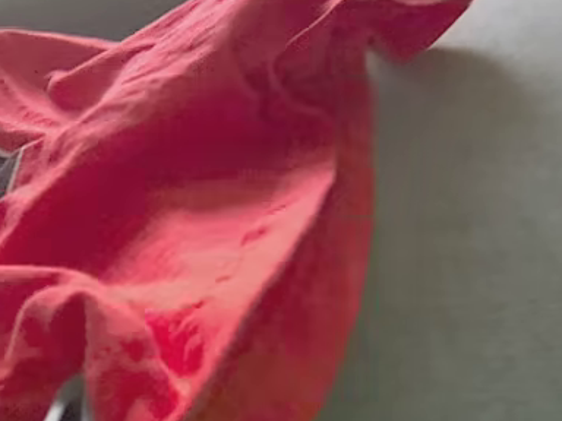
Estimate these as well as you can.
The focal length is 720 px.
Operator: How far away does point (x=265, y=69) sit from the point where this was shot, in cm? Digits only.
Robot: 23.5
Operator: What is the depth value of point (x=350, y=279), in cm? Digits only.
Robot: 19.9
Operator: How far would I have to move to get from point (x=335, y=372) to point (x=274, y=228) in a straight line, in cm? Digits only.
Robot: 4.2
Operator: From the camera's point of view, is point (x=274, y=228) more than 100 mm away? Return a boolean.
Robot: true
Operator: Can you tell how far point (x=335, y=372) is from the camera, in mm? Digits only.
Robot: 194
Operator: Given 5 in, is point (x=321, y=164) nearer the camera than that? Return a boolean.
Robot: false
